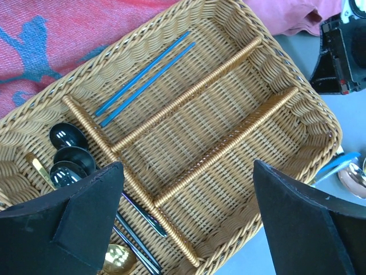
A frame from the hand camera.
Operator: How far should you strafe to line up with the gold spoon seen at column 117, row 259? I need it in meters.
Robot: 0.091m to the left
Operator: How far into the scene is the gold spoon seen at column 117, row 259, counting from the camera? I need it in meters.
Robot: 0.291m
